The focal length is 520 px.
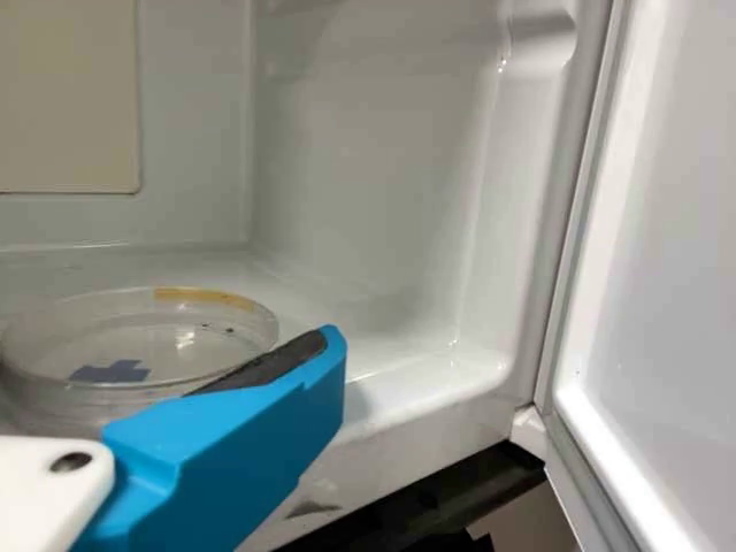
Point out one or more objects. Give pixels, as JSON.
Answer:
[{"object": "clear round petri dish", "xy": [128, 328]}, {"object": "incubator", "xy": [368, 185]}]

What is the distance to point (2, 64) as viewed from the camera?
28.8cm

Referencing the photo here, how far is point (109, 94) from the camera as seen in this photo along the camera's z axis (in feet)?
1.07
